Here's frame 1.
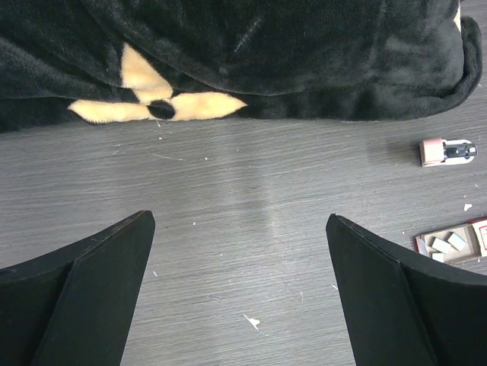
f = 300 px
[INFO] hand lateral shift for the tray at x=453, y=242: Right: 241 millimetres
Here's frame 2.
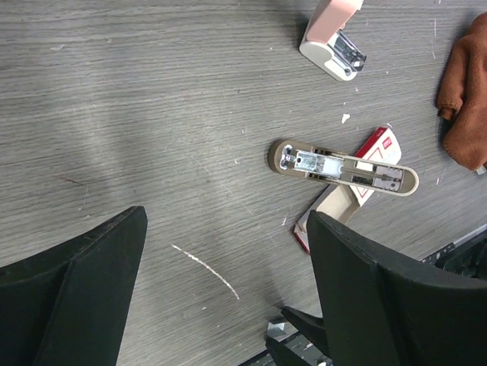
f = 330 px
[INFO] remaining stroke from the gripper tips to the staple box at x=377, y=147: 128 millimetres
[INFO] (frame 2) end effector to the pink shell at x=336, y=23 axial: 117 millimetres
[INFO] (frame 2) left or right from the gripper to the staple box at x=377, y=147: Right
